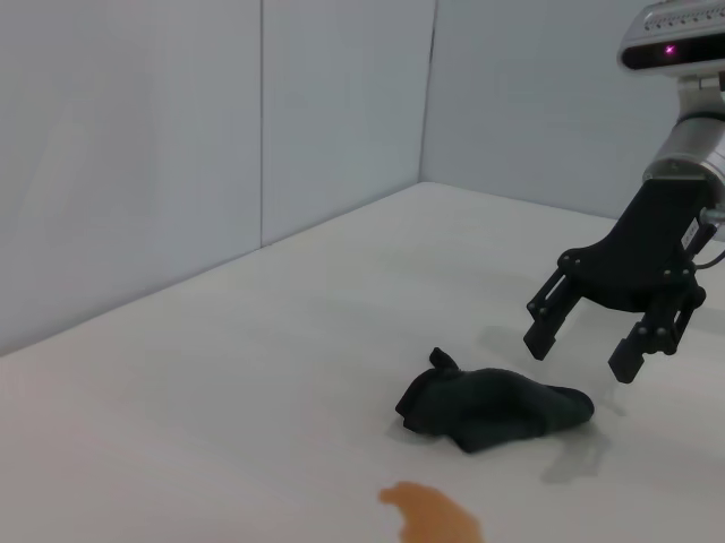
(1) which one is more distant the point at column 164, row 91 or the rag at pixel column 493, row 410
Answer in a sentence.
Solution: The point at column 164, row 91 lies farther out.
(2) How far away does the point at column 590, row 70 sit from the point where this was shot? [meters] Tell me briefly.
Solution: Somewhere near 0.903 m.
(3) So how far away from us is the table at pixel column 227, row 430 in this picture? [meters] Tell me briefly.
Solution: Looks like 0.469 m.
